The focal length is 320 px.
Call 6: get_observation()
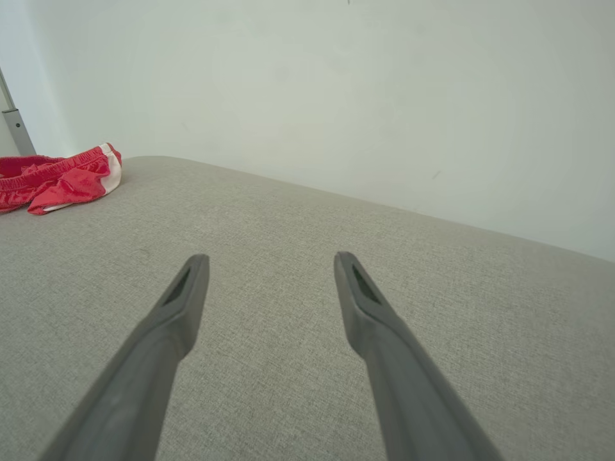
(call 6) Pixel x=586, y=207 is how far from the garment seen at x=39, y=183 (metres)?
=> 0.764
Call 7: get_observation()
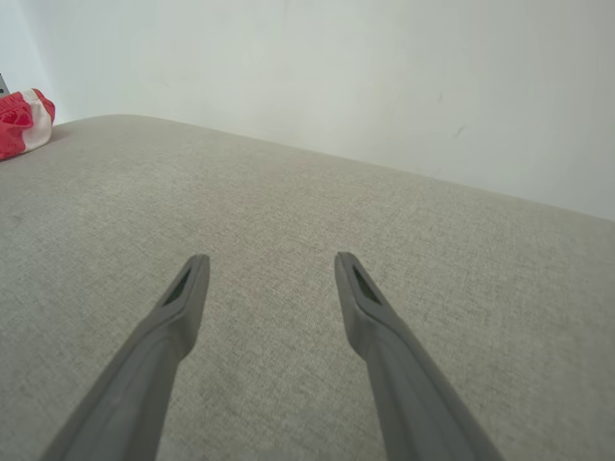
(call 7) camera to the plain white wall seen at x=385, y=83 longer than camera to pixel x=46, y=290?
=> yes
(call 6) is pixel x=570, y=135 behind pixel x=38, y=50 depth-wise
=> no
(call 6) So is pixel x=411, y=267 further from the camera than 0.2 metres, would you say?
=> yes
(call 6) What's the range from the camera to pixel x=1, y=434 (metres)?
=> 0.161
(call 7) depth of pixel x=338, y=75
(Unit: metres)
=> 0.472
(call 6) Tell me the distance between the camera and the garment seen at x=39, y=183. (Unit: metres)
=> 0.385
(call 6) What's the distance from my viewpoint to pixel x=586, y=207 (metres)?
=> 0.477
